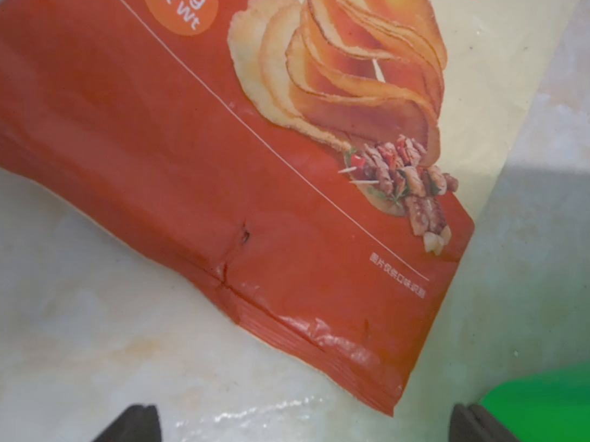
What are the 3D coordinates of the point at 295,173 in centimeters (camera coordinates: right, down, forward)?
(0.0, -1.6, 13.4)

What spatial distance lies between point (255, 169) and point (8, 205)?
7.7cm

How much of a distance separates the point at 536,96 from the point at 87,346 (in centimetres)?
25.3

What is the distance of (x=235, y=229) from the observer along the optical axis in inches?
4.88

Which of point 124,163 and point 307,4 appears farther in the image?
point 307,4

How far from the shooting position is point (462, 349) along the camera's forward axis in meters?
0.187

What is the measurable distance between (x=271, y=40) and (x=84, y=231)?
0.089 m

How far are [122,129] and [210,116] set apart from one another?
2.8 centimetres

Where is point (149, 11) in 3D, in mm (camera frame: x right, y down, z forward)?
(-46, -62, 113)

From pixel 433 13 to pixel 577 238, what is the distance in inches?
6.40

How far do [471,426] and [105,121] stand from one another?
0.121 m

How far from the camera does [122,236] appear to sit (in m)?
0.115

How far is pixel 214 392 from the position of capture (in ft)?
0.448

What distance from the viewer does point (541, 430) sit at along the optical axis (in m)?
0.151

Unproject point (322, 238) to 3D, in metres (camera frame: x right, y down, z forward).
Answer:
(0.011, 0.006, 0.139)

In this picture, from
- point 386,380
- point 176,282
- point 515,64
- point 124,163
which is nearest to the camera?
point 124,163

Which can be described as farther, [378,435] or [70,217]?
[378,435]

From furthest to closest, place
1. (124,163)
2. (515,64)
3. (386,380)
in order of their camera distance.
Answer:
(515,64) > (386,380) > (124,163)

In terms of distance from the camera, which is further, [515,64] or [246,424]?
[515,64]

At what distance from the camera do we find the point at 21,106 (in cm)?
9.9

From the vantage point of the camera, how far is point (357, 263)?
5.80 inches

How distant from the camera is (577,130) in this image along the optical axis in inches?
8.95

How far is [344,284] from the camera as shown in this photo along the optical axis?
0.145 meters
